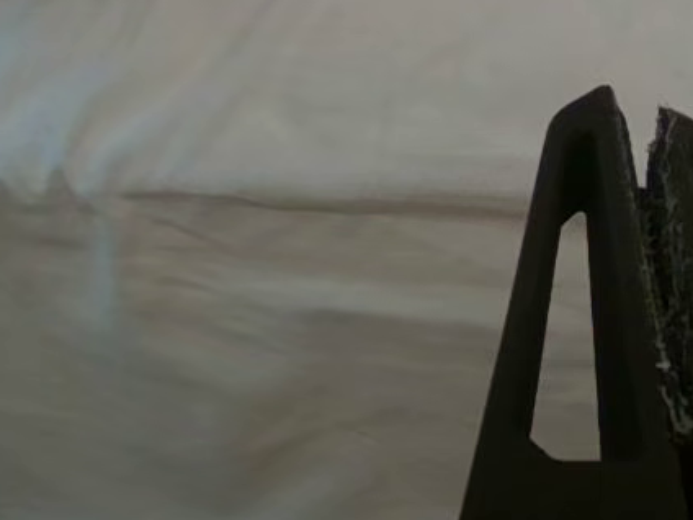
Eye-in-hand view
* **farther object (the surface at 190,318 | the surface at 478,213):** The surface at 190,318.
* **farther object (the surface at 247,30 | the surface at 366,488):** The surface at 366,488.
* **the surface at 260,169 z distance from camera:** 0.383 meters.
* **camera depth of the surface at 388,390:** 0.424 meters.
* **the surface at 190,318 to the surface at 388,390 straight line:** 0.079 meters.
